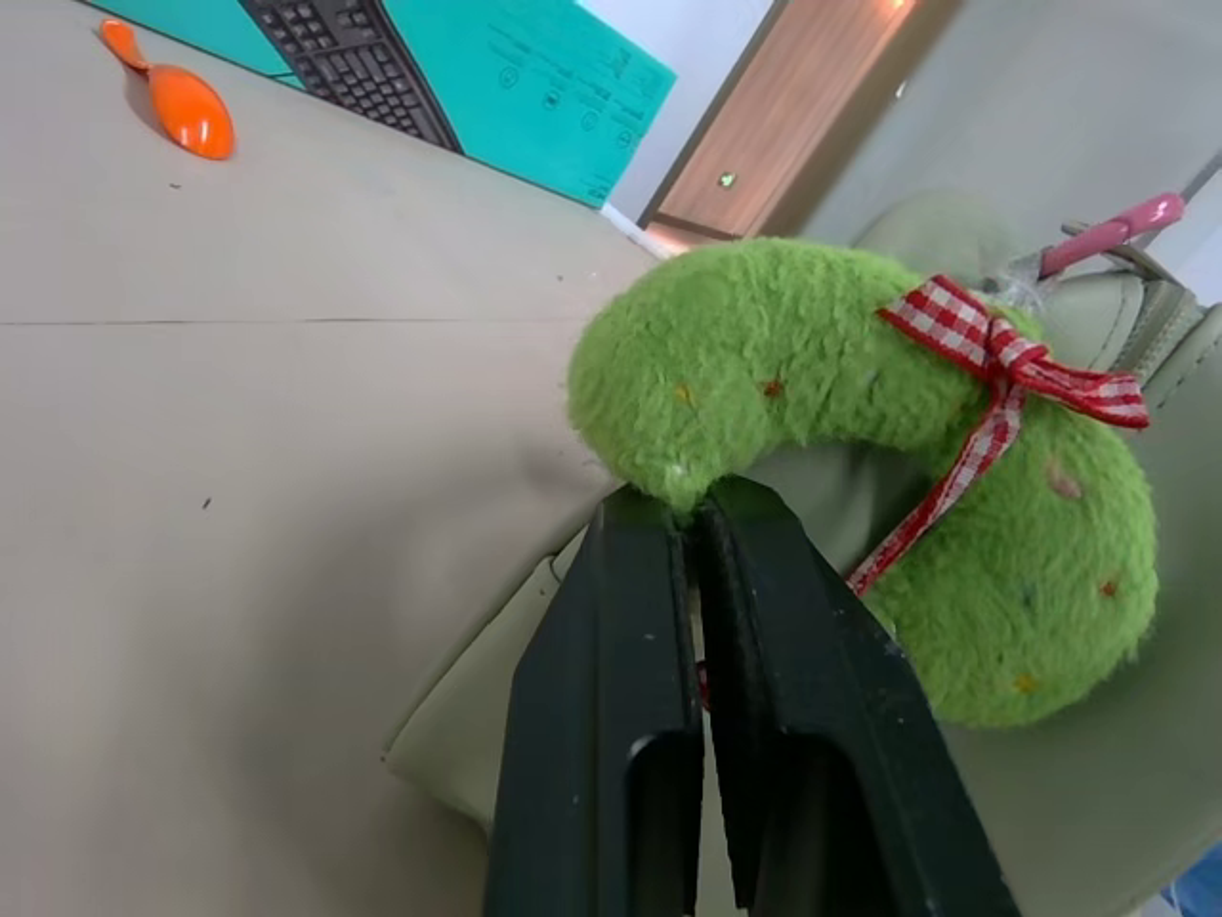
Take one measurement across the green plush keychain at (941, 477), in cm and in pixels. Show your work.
Real size ≈ 7.6 cm
Endpoints: (660, 266), (1146, 630)
Size in the image = √((1146 - 660)² + (630 - 266)²) = 607 px
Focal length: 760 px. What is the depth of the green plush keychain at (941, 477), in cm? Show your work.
Distance from the camera = focal length · real size / size in the image = 760 · 7.6 / 607 = 9.5 cm
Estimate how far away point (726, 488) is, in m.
0.091
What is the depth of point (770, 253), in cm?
9.3
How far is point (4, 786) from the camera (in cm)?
12.4
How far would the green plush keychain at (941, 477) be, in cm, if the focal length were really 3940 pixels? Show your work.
Distance from the camera = focal length · real size / size in the image = 3940 · 7.6 / 607 = 49.3 cm
